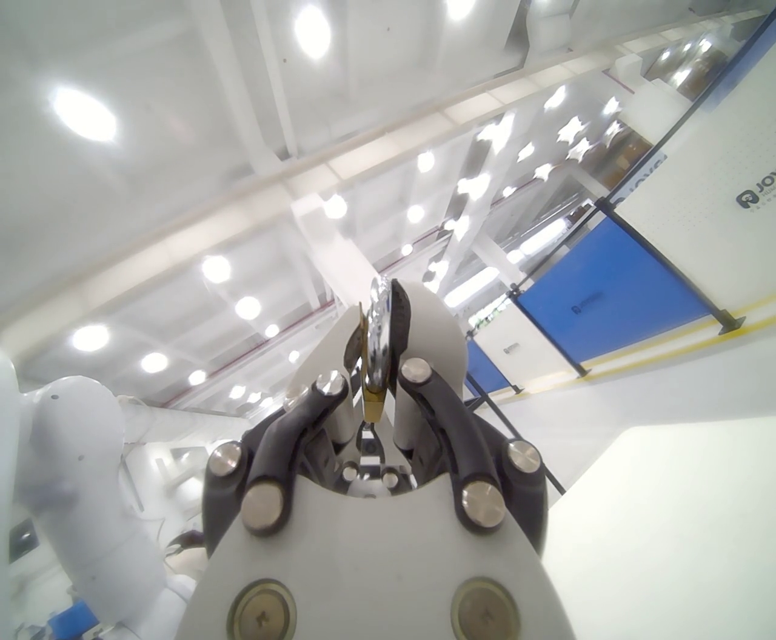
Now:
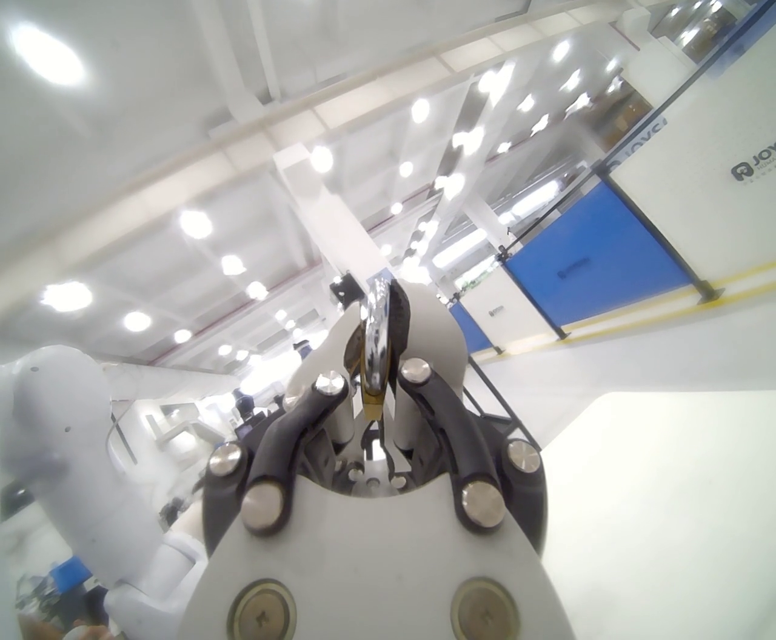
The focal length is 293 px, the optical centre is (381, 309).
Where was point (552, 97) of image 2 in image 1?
[553, 142]
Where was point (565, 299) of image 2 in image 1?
[582, 334]
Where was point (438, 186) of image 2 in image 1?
[447, 228]
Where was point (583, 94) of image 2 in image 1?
[582, 138]
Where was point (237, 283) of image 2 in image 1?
[253, 325]
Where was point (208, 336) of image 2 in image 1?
[222, 377]
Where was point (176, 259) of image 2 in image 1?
[196, 301]
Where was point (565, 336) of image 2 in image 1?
[585, 372]
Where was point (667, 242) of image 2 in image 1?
[680, 272]
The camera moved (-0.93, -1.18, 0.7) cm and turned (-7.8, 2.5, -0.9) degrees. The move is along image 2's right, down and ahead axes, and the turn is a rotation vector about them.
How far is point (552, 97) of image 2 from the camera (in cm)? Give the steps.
Match in image 1: (553, 142)
Lens distortion: too large to triangulate
Depth ≈ 495.0 cm
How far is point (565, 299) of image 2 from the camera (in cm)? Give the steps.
Match in image 1: (582, 334)
Lens distortion: small
Corrected for the turn = (582, 334) rotated by (7.8, -2.5, 0.9) degrees = (563, 297)
Disparity in x = 563 − 565 = -2 px, too small to triangulate
Depth ≈ 280.6 cm
